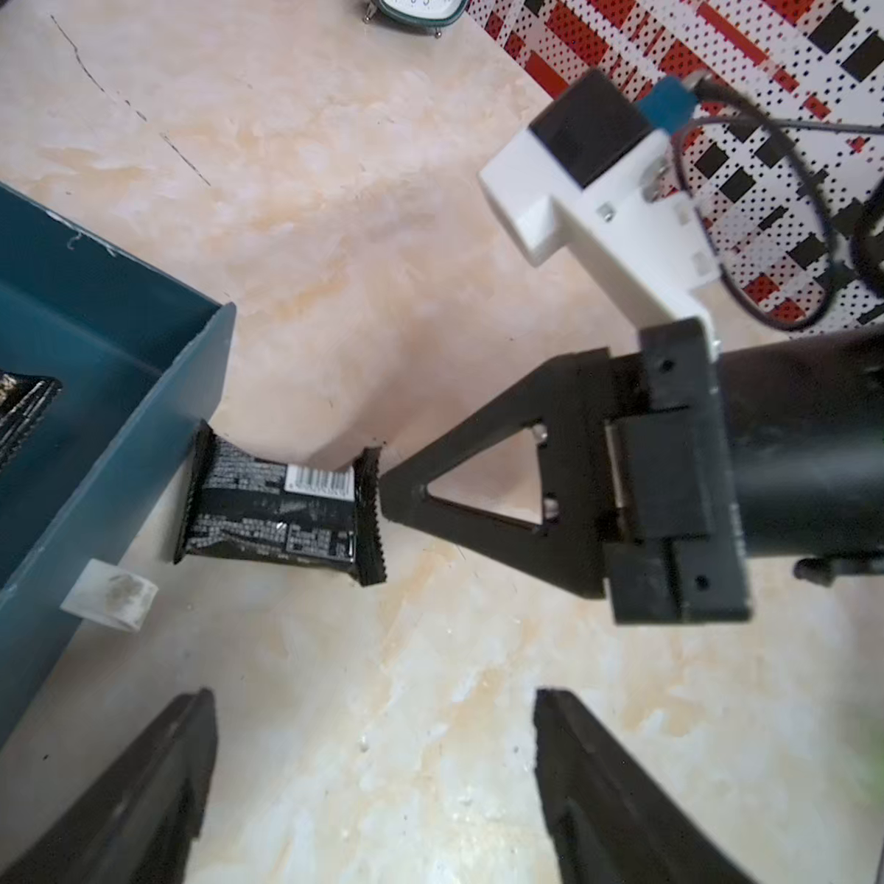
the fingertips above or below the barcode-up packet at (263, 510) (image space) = below
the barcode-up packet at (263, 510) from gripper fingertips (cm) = 11
